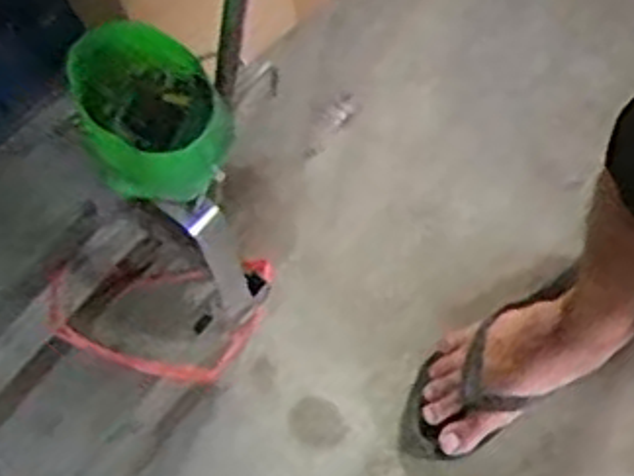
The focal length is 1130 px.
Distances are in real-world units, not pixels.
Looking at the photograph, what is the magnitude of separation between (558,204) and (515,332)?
17.3 centimetres

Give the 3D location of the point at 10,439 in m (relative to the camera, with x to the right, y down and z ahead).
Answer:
(-0.303, 0.200, 1.137)

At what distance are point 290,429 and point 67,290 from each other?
26.3 cm

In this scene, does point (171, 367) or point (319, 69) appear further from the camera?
point (319, 69)

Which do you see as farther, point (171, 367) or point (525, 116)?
point (525, 116)

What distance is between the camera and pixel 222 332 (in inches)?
43.12

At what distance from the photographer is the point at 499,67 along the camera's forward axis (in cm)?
127.8

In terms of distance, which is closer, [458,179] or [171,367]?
[171,367]

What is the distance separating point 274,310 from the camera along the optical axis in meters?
1.170

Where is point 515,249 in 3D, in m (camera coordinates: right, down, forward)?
(0.212, 0.013, 1.197)

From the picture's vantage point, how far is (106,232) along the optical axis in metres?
1.148

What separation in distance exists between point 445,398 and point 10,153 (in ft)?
1.832

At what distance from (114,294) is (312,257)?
8.23 inches

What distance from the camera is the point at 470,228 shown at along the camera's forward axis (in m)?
1.212

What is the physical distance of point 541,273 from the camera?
1.187 m

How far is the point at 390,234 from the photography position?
1.206 metres

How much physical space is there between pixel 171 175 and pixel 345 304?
368 millimetres

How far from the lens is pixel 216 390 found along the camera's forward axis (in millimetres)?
1168

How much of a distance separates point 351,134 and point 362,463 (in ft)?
1.169

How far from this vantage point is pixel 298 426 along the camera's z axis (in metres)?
1.159

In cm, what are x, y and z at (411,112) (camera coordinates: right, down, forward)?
(10.6, -13.9, 125.7)
